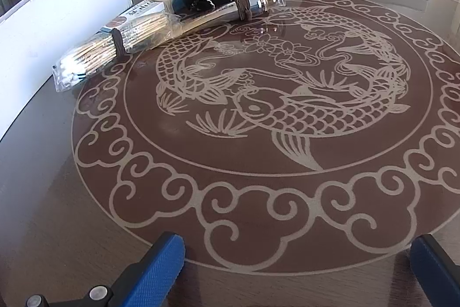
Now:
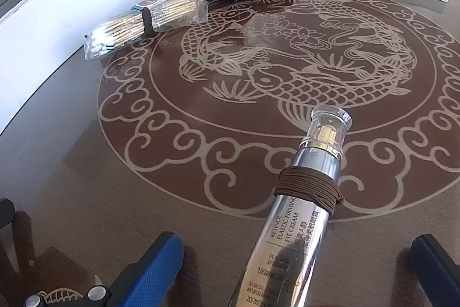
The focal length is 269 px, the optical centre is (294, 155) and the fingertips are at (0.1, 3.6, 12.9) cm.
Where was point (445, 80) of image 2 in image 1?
[442, 89]
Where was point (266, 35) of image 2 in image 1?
[248, 53]
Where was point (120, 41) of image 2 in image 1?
[92, 68]
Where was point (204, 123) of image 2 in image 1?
[193, 166]
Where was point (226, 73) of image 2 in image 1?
[209, 102]
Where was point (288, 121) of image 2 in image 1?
[286, 156]
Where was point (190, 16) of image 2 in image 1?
[163, 34]
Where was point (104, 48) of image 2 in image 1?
[75, 78]
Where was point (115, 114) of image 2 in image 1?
[93, 158]
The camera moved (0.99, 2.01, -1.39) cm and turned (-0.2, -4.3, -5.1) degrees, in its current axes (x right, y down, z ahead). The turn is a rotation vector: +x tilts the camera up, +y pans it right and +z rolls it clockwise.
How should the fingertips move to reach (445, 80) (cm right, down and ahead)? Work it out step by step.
Same point in image 1: (442, 89)
Lens distortion: too large to triangulate
Estimated depth ≈ 18.9 cm
Right of the camera ≈ 12.4 cm
Down from the camera ≈ -6.1 cm
Offset = (right, down, depth) - fingertips = (12.4, -6.1, 18.9) - (0.1, 3.6, 12.9) = (12.3, -9.7, 6.0) cm
Between the fingers? no
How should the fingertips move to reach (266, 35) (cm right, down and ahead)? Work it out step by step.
Same point in image 1: (248, 53)
Lens distortion: too large to triangulate
Estimated depth ≈ 22.1 cm
Right of the camera ≈ -2.4 cm
Down from the camera ≈ -10.6 cm
Offset = (right, down, depth) - fingertips = (-2.4, -10.6, 22.1) - (0.1, 3.6, 12.9) = (-2.5, -14.2, 9.2) cm
Between the fingers? no
